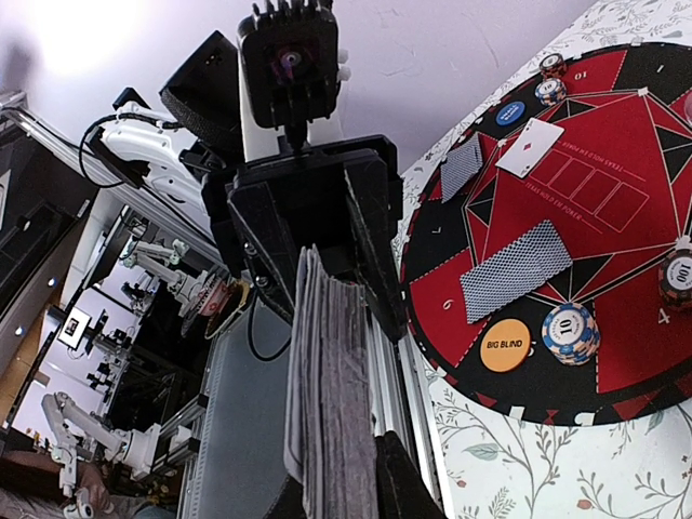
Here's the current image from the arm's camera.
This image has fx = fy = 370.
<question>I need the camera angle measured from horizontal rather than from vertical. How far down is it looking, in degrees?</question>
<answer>About 27 deg.</answer>
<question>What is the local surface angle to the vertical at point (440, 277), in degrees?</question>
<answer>About 89 deg.</answer>
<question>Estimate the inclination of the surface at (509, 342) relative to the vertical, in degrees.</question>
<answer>About 89 deg.</answer>
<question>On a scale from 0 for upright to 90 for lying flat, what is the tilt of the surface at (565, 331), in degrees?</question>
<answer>About 89 deg.</answer>
